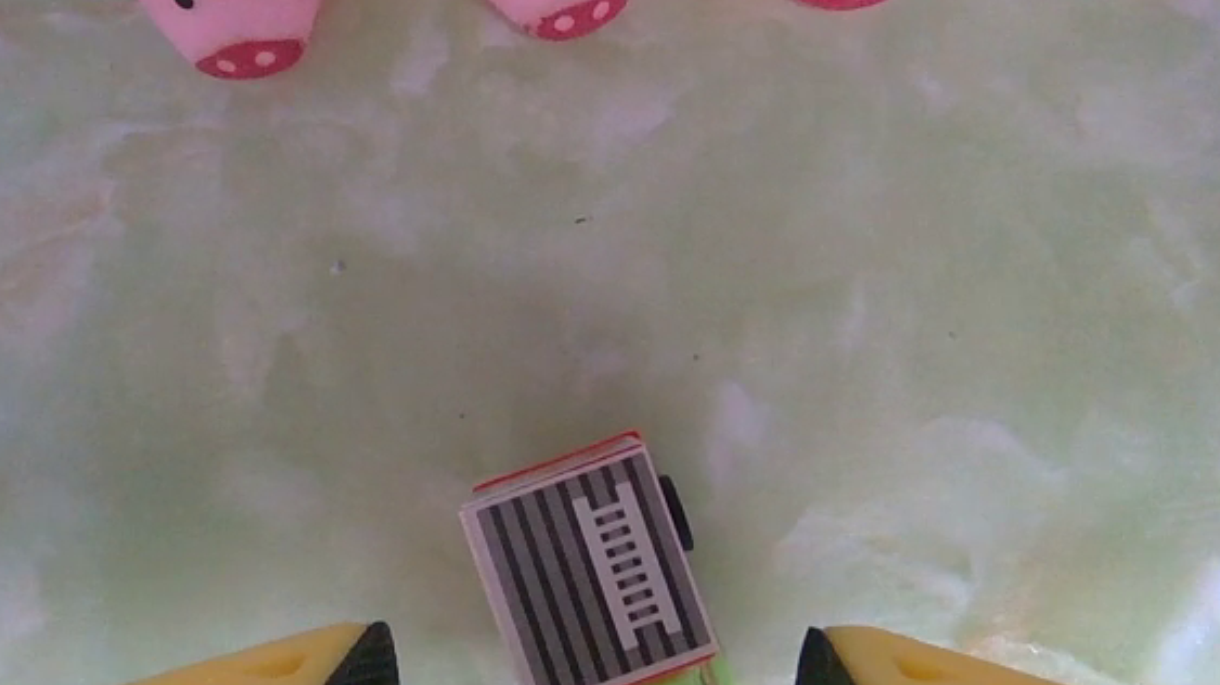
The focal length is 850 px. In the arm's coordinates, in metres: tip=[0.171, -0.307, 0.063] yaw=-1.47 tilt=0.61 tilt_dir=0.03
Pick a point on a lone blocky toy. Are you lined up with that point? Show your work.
Lone blocky toy: at (596, 599)
Spot straight below the gripper: (594, 591)
Gap right in the picture: about 0.000 m
Gap up in the picture: about -0.001 m
Picture right, in the arm's axes = (cos(yaw), sin(yaw)) = (cos(-1.47), sin(-1.47)) = (0.101, -0.995)
Picture up, in the arm's axes = (-sin(yaw), cos(yaw)) = (0.995, 0.101)
Move = gap right * picture right + gap up * picture up = 0.000 * (0.101, -0.995) + (-0.001) * (0.995, 0.101) = (-0.001, 0.000) m
Goal = tip + move = (0.171, -0.307) + (-0.001, 0.000) = (0.170, -0.307) m
Distance to move = sqrt((-0.001)^2 + 0.000^2) = 0.001 m
Lined up (within 0.02 m)? 0.001 < 0.02, so yes
